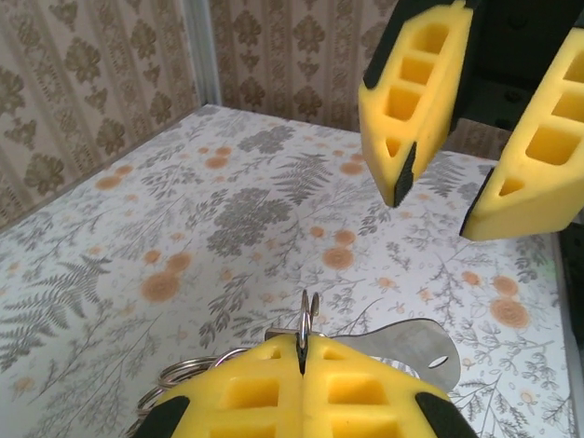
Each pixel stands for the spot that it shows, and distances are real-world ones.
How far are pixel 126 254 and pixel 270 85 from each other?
20.60 inches

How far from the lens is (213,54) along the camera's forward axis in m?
0.84

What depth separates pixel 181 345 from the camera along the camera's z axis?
373mm

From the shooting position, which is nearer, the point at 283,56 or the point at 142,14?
the point at 142,14

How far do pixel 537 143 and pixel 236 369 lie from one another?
0.10 m

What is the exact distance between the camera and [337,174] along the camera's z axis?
2.021 feet

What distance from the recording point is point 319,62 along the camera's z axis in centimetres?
74.4

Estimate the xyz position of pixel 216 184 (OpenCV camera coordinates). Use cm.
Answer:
(-12.4, -5.8, 60.0)

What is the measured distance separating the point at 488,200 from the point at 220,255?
1.327ft

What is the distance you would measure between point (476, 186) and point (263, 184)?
0.35m

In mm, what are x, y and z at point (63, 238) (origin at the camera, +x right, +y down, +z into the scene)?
(-317, 26, 502)

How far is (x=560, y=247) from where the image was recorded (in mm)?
475

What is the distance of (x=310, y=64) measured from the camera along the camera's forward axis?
75.5 cm

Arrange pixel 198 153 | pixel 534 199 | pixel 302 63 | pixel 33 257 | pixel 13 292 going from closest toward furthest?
pixel 534 199 < pixel 13 292 < pixel 33 257 < pixel 198 153 < pixel 302 63

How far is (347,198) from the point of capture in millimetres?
564

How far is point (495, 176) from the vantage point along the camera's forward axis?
101mm

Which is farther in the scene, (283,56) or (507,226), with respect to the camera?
(283,56)

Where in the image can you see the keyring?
(305, 323)
